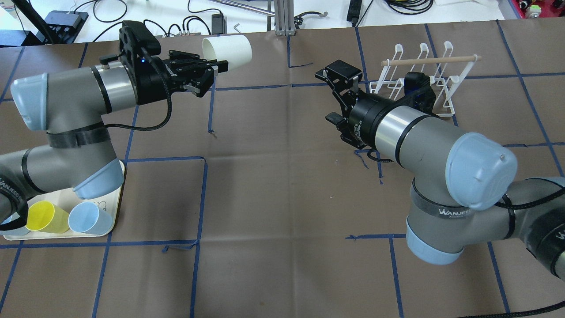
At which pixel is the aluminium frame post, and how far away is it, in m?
(284, 9), 0.970 m
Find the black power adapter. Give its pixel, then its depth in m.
(219, 23), 1.208 m
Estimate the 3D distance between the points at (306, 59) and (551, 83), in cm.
75.4
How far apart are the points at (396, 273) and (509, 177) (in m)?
0.482
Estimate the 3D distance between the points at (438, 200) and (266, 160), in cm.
56.6
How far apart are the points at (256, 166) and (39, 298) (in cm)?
62.7
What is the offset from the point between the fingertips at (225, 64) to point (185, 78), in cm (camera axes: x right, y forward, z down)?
-5.6, -7.5, 4.8
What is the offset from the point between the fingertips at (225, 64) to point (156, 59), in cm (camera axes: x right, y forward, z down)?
-9.7, -9.7, 2.2
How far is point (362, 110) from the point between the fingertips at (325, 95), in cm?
14.1
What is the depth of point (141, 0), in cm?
130.5
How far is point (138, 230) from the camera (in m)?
0.816
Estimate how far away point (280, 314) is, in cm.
71.6
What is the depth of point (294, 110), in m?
0.947
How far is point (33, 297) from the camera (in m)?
0.765
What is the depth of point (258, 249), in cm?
77.8
